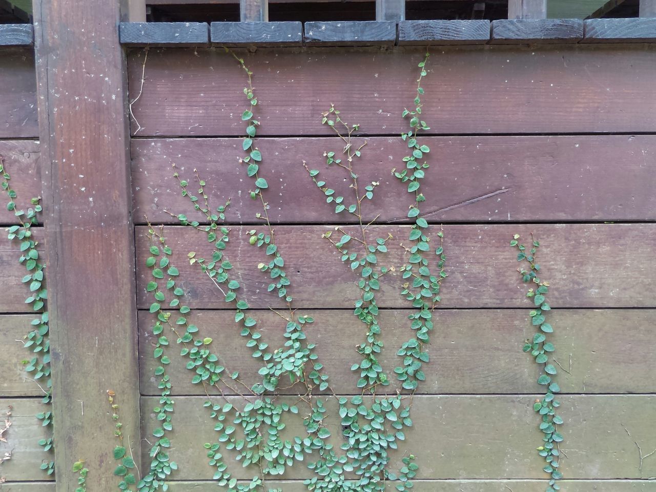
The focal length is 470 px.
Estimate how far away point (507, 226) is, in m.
0.772
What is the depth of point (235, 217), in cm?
77.6
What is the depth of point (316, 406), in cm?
78.1
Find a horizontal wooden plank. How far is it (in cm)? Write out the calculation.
Pixel: (443, 32)
Endpoints: (398, 33), (489, 32)
Apparent size = sqrt((489 - 398)^2 + (33 - 32)^2) = 91 px
Real size: about 14.0 cm
Distance from the camera = focal length * real size / apparent size = 470 * 14.0 / 91 = 72.3 cm
